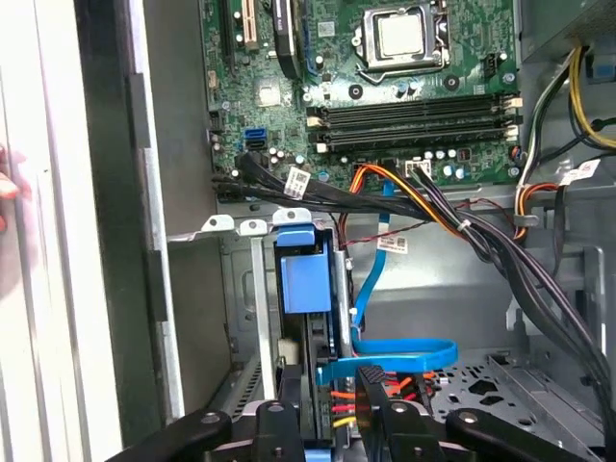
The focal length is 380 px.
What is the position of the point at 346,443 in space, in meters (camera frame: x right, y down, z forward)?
(0.020, 0.102, 0.187)

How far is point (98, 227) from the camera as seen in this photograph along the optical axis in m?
0.163

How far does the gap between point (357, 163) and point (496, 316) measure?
178 mm

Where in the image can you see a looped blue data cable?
[395, 355]

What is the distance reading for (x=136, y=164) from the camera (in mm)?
162

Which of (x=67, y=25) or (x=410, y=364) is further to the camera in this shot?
(x=67, y=25)

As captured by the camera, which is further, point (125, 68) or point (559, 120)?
point (559, 120)

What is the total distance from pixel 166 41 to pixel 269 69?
0.091 metres

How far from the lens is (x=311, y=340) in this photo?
7.19 inches

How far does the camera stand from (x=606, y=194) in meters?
0.206

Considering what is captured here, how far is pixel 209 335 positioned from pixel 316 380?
0.456 ft

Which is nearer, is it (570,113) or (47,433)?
(570,113)

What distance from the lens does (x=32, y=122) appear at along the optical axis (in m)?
0.346

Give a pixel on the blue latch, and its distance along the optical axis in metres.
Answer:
[306,279], 0.175 metres

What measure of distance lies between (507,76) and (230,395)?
1.055ft

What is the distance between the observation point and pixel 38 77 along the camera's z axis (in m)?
0.342

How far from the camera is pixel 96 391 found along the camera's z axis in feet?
1.180

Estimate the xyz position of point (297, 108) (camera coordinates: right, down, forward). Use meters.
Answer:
(-0.007, -0.104, 0.310)

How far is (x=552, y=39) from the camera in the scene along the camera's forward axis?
0.266 m
